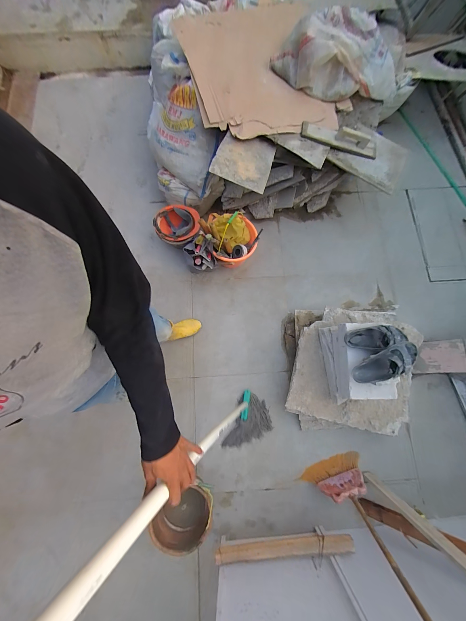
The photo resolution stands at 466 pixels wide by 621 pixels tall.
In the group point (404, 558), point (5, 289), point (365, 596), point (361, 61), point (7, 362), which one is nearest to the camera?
point (5, 289)

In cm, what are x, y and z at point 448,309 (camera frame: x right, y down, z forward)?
(138.1, -1.1, 142.7)

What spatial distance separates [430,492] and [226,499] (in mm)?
1095

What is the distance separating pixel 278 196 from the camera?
1353mm

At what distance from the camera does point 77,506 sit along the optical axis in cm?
123.1

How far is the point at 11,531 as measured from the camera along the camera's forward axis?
1198 millimetres

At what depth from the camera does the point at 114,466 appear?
1.279 metres

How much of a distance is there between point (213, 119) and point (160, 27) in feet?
2.993

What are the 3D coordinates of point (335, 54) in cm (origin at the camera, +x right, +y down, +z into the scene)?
(50.3, -126.1, 108.6)

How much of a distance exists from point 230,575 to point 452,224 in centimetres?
234.0

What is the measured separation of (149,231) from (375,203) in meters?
1.525

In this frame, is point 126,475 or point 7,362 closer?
point 7,362

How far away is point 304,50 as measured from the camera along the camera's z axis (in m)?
1.090

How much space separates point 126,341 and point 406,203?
1.868 metres

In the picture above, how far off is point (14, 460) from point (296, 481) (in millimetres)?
1552

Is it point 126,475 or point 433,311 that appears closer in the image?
point 126,475

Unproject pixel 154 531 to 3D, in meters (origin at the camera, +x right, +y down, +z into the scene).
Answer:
(-0.355, 1.003, 1.012)

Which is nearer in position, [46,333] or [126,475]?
[46,333]

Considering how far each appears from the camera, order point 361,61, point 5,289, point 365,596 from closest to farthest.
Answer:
point 5,289
point 365,596
point 361,61

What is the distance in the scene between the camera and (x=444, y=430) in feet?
4.243

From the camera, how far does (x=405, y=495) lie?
114.6 centimetres

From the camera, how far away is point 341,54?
43.21 inches

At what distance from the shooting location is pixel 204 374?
4.302 ft
